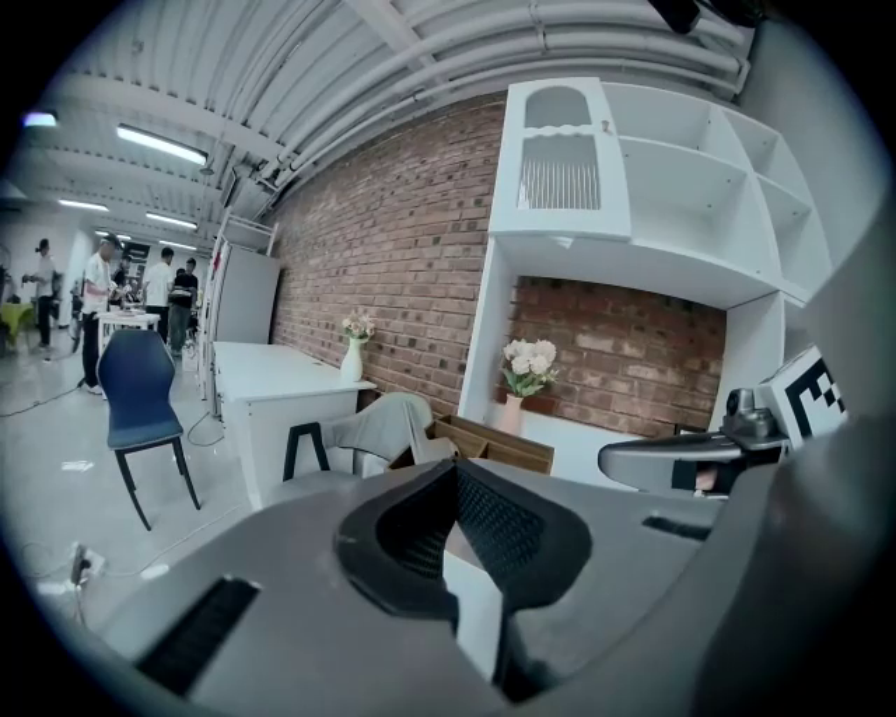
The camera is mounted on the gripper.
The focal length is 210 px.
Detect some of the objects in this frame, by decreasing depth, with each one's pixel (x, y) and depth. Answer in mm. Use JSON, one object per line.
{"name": "white vase", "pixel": [352, 364], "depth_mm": 922}
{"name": "white flower bouquet", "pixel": [357, 326], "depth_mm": 876}
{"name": "grey chair", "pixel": [389, 425], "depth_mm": 788}
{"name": "pink vase", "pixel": [510, 420], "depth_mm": 568}
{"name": "white flower bouquet", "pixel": [529, 370], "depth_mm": 484}
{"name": "wooden drawer box", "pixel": [473, 440], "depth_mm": 306}

